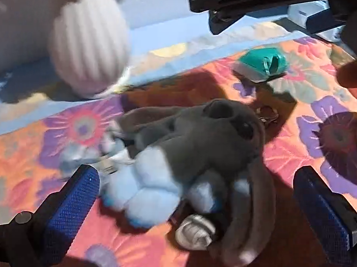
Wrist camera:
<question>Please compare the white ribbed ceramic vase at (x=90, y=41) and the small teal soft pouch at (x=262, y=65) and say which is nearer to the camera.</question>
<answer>The white ribbed ceramic vase.</answer>
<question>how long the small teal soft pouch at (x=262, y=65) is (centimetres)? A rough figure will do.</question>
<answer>6 centimeters.</answer>
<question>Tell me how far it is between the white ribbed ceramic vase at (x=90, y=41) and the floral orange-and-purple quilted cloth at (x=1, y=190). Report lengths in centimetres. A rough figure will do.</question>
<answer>17 centimeters.</answer>
